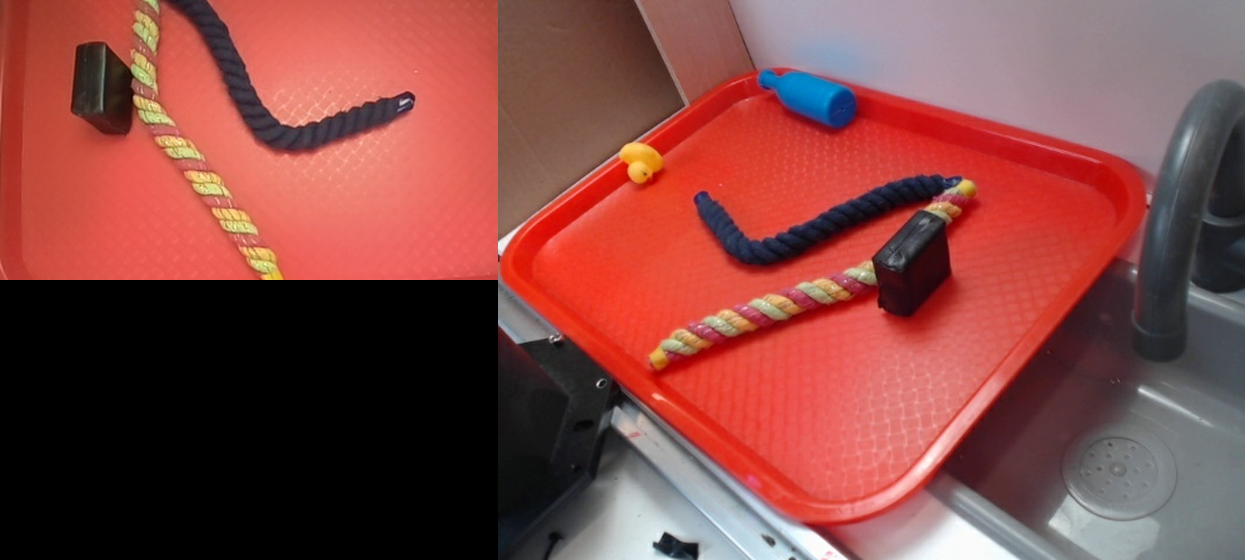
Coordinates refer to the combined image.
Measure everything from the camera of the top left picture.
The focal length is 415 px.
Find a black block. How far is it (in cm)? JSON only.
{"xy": [103, 86], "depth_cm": 25.6}
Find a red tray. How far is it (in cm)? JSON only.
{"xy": [423, 215], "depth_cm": 28.9}
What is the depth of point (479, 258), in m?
0.288
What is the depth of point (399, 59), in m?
0.298
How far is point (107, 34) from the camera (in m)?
0.296
